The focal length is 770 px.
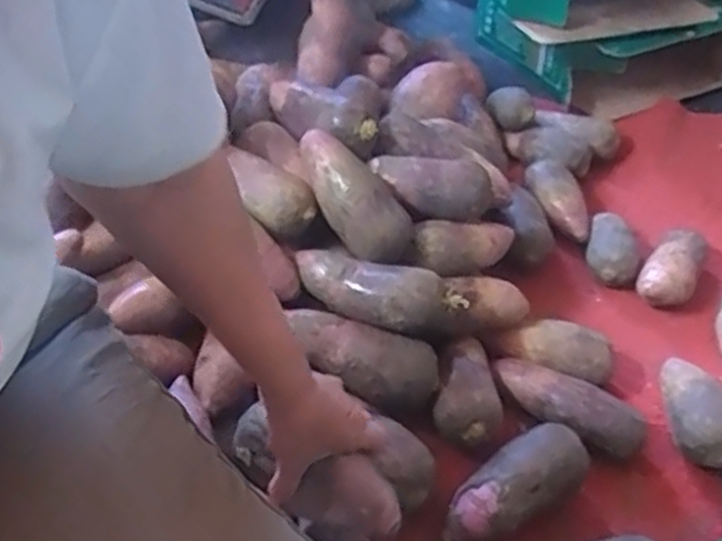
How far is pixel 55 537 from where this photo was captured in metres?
0.333

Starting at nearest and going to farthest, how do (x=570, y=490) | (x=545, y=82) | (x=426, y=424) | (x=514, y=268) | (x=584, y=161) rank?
(x=570, y=490)
(x=426, y=424)
(x=514, y=268)
(x=584, y=161)
(x=545, y=82)

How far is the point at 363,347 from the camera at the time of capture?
2.560ft

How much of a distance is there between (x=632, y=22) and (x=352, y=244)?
28.21 inches

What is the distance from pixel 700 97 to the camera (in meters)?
1.381

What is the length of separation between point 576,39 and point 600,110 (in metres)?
0.152

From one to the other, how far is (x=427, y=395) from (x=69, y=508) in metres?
0.514

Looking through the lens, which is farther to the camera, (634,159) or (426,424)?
(634,159)

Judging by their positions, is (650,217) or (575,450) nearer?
(575,450)

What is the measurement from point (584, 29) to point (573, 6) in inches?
1.64

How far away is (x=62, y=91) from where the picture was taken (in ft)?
0.915

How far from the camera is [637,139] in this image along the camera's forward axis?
1.203 m

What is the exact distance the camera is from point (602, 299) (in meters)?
1.004

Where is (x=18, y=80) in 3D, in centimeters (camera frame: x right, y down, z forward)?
(-11.7, -6.5, 26.2)

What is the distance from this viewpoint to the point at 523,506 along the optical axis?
731mm

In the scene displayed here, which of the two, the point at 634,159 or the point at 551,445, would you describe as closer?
the point at 551,445

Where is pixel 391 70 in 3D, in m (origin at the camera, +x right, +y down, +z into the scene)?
(0.043, -0.288, 1.110)

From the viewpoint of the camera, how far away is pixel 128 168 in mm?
388

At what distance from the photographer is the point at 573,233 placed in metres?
1.036

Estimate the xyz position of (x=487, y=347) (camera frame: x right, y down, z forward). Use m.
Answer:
(0.145, 0.089, 0.886)

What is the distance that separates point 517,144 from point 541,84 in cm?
23.3

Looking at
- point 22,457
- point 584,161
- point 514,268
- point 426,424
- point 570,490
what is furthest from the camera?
point 584,161

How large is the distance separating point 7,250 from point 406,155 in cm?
62.2
